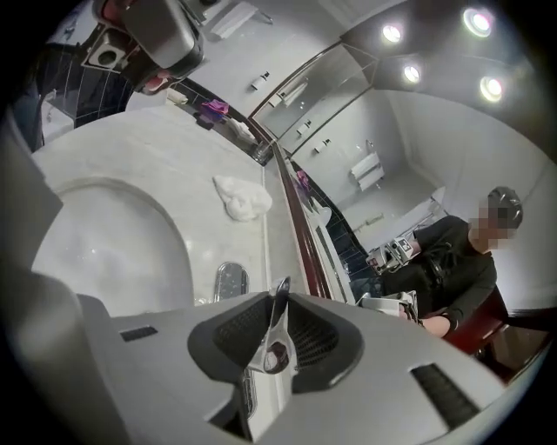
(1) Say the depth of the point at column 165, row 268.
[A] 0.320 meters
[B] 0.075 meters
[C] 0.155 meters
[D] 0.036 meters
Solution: C
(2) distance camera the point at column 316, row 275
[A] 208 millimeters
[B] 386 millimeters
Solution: A
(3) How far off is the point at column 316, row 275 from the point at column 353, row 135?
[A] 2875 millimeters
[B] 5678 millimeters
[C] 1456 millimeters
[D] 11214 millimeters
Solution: C
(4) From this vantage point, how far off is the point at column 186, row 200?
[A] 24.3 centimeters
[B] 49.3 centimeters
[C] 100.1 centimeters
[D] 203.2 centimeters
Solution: A
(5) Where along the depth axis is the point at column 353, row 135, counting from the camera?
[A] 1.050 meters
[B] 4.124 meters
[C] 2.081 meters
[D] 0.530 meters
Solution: A
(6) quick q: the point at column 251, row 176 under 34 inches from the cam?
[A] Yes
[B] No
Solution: A
